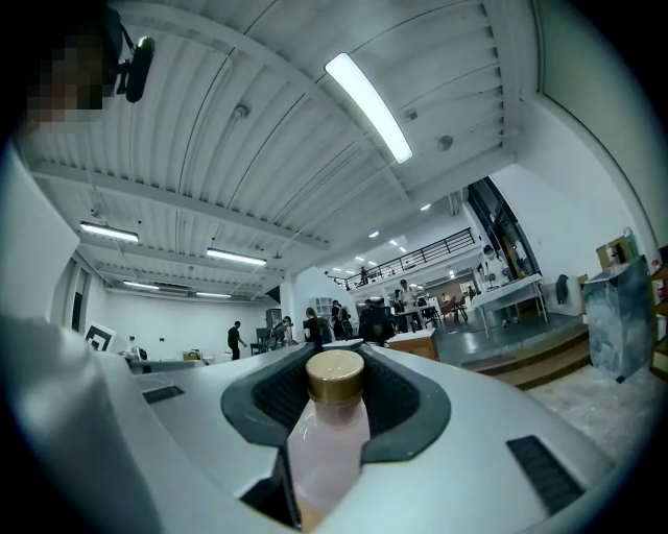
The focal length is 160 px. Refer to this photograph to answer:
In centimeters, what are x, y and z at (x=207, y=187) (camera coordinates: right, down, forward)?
(-166.3, -103.2, 155.4)

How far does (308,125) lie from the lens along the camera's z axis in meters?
1.240

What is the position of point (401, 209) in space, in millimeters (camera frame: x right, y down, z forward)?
(1110, -1002, 2499)

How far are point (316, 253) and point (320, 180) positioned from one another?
196.2 centimetres

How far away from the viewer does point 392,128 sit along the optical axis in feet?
3.533

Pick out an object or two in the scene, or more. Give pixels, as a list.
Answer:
- small container (329, 443)

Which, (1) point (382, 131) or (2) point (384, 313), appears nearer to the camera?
(1) point (382, 131)

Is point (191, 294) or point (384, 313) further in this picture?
point (191, 294)

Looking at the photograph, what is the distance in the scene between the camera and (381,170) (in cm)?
166.8

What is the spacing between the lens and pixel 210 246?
2.779 metres

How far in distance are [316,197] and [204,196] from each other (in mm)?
1617

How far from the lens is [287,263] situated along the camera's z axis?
4.148 metres

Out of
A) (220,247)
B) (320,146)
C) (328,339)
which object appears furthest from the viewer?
(328,339)

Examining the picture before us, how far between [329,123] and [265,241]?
8.010ft

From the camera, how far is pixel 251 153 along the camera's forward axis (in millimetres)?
1372

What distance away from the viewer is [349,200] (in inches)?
95.33

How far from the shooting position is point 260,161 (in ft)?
4.887

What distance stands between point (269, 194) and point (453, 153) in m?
2.690
